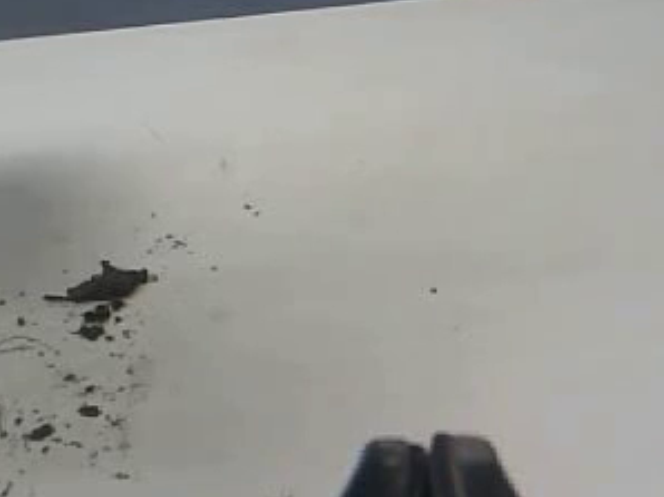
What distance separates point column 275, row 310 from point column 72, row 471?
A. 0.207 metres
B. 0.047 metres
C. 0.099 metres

C. 0.099 metres

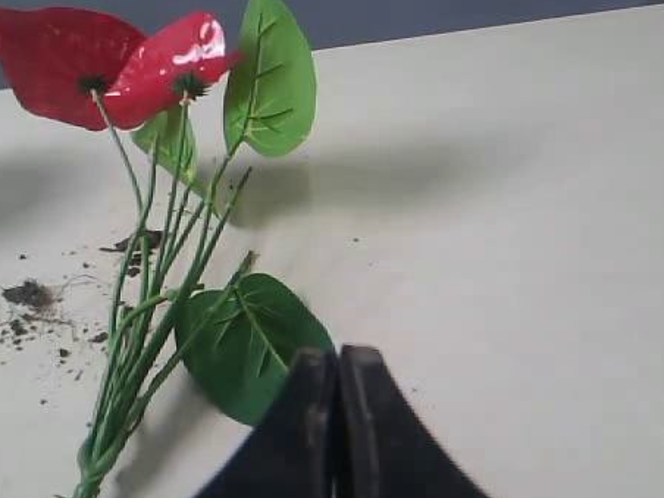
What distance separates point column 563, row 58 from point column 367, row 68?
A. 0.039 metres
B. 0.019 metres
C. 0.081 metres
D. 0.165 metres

D. 0.165 metres

